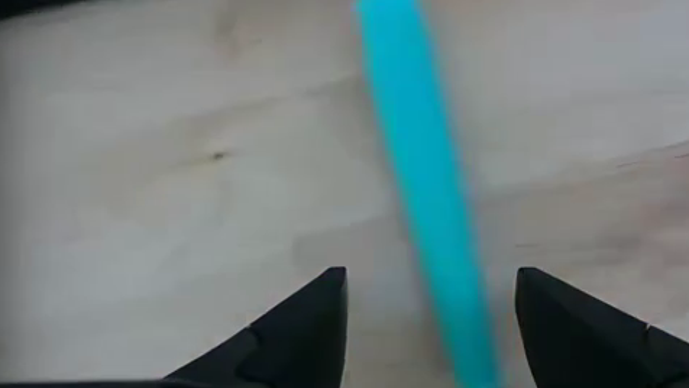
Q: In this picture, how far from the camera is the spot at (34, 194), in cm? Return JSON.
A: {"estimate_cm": 14.0}
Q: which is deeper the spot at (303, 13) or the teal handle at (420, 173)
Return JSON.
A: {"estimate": "spot at (303, 13)"}
